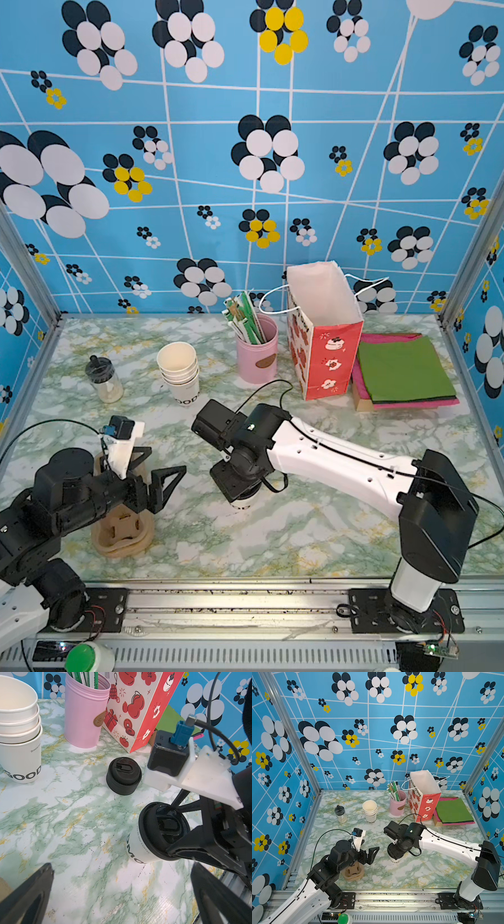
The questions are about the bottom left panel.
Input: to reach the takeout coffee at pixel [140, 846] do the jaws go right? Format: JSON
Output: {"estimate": true}
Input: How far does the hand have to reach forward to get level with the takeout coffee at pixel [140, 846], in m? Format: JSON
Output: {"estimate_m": 0.103}
